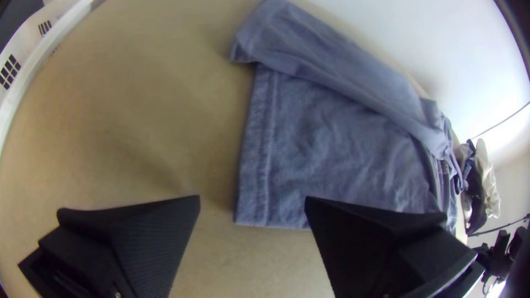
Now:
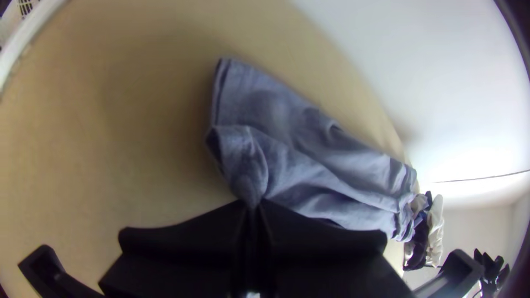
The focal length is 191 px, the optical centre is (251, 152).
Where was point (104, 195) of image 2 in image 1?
[117, 95]
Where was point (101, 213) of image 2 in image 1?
[111, 108]
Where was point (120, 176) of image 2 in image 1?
[133, 79]
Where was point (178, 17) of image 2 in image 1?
out of view
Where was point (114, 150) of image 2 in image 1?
[131, 65]
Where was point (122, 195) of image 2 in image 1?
[132, 92]
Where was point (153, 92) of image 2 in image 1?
[162, 33]
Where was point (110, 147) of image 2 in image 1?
[129, 64]
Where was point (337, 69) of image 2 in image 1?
[322, 17]
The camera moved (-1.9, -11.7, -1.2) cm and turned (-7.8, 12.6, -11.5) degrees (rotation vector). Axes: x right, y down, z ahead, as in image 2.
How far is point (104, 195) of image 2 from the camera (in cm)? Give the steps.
Same point in image 1: (117, 95)
Lens distortion: too large to triangulate
Estimated depth ≈ 10.2 cm
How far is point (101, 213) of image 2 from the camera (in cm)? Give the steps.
Same point in image 1: (111, 108)
Lens distortion: too large to triangulate
Estimated depth ≈ 9.9 cm
